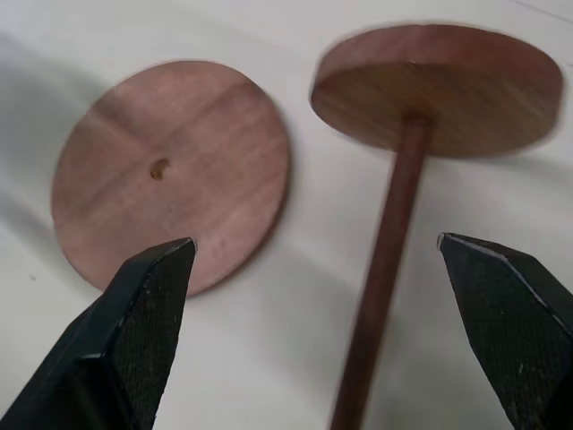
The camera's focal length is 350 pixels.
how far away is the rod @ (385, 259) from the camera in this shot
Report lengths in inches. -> 5.3 in
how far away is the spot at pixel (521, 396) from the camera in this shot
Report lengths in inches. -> 2.6 in
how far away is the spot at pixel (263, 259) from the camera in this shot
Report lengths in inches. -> 7.3 in
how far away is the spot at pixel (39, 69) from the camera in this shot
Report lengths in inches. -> 10.1 in
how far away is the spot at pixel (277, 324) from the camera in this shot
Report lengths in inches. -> 6.8 in
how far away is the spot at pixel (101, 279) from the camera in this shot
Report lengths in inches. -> 7.5 in
